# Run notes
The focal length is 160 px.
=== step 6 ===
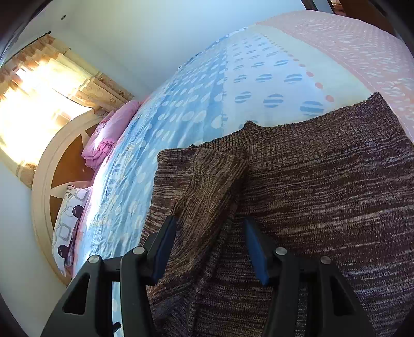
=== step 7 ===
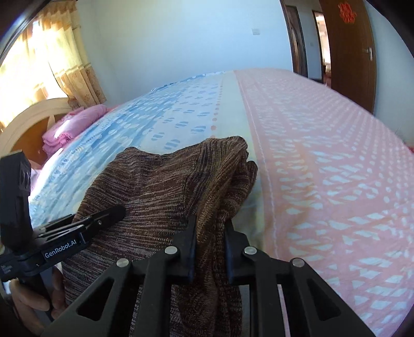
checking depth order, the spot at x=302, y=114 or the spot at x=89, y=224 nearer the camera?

the spot at x=89, y=224

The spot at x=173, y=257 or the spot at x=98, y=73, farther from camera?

the spot at x=98, y=73

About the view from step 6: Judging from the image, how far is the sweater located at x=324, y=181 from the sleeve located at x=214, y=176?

9.1 cm

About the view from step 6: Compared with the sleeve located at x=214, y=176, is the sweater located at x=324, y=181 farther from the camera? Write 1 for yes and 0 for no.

0

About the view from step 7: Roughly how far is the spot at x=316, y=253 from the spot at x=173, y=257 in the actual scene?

10.7 cm

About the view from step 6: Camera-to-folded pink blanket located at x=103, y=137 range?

91.7 cm

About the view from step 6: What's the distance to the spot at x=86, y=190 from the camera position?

77.9 cm

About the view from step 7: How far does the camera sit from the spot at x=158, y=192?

15.3 cm

